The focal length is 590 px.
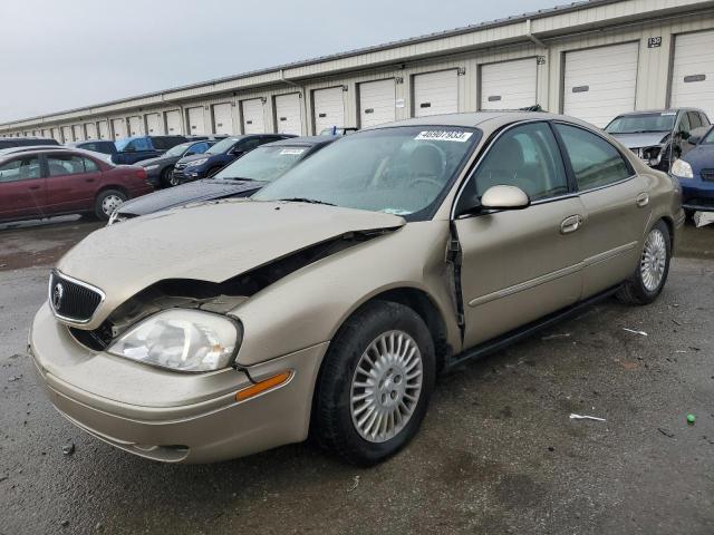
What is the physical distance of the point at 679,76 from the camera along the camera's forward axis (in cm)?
1550

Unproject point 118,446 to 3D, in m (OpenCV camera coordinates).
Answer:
(-0.90, 0.67, 2.22)

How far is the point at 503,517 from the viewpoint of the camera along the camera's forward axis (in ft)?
7.56

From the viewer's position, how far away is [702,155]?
8164 millimetres

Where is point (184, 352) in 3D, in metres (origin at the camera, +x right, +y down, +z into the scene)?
(-0.63, 0.31, 2.14)

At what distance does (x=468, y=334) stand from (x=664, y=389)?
4.15ft

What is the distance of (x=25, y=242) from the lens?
32.2 ft

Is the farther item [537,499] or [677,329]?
[677,329]

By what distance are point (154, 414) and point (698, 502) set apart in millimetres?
2132

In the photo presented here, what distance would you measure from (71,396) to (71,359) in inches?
7.0

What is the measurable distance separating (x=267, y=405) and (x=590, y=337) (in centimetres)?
281

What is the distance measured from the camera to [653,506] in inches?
91.7

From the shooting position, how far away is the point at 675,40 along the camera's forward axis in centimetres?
1546

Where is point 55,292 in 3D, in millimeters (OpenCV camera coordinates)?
(-1368, 114, 2670)

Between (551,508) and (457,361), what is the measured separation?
34.9 inches

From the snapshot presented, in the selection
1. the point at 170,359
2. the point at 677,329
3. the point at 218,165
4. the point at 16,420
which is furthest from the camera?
the point at 218,165

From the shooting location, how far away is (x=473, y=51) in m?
19.8

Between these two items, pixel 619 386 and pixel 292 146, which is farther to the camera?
pixel 292 146

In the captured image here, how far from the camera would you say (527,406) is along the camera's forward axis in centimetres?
321

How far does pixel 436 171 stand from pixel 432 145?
246 millimetres

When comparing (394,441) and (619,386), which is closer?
(394,441)

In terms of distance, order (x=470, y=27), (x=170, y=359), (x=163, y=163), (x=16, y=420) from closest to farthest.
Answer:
(x=170, y=359), (x=16, y=420), (x=163, y=163), (x=470, y=27)

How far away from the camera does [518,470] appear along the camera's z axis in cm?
262
